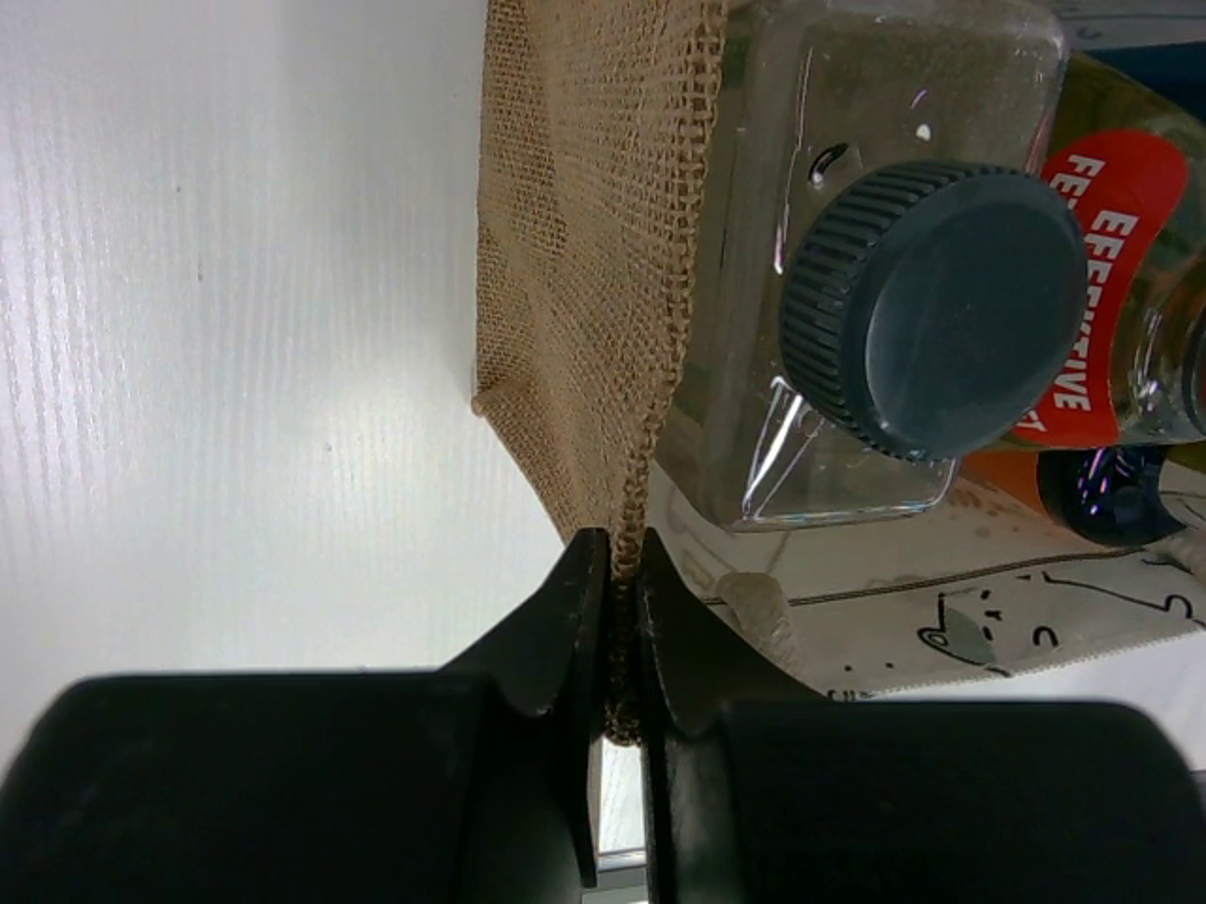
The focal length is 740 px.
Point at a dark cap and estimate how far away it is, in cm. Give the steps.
Position in the image: (933, 313)
Edges: (882, 453), (979, 164)
Size in the image = √((979 - 882)² + (453 - 164)²) = 305 px
Actual size ≈ 3.4 cm
Depth = focal length × actual size / size in the image = 740 × 3.4 / 305 = 8.2 cm
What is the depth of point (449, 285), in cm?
24.1
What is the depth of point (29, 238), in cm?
20.6
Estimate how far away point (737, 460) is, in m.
0.10
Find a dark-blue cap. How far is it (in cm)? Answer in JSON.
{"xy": [1112, 494], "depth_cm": 16.5}
